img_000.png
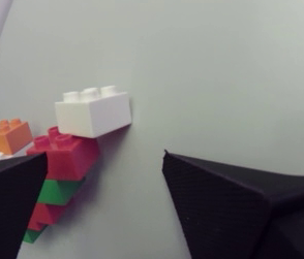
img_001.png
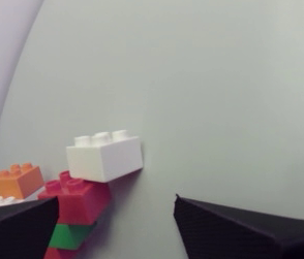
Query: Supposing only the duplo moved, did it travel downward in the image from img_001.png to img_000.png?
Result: no
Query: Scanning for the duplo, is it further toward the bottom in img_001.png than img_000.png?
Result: yes
